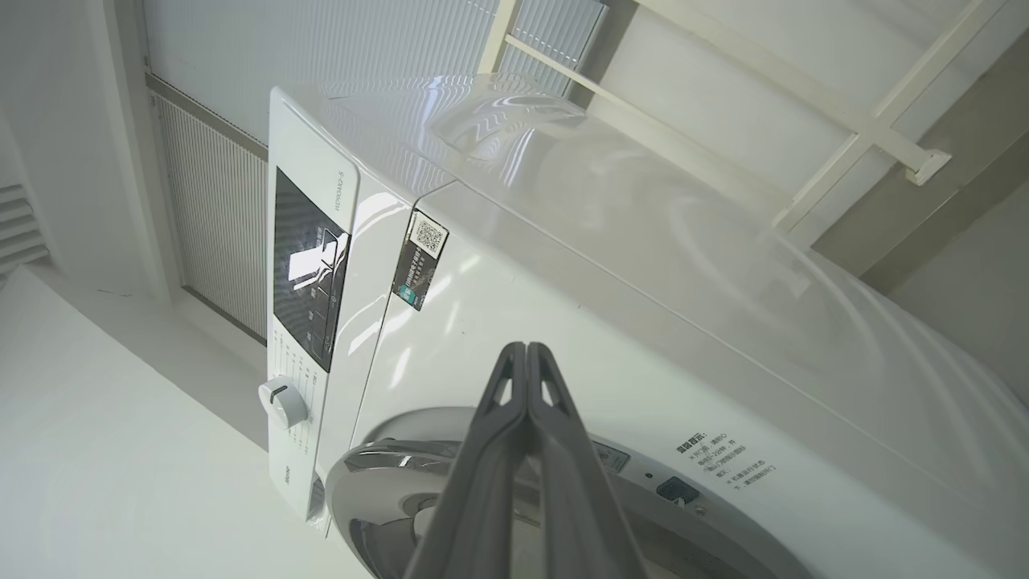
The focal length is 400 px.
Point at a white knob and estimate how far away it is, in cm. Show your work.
Position in the image: (280, 396)
Edges: (272, 379), (292, 425)
Apparent span = √((292 - 272)² + (425 - 379)²) = 50 px
Actual span ≈ 5.0 cm
Depth = focal length × actual span / apparent span = 400 × 5.0 / 50 = 40.0 cm
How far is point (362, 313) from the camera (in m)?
0.284
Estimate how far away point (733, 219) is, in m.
0.429
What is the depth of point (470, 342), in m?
0.247
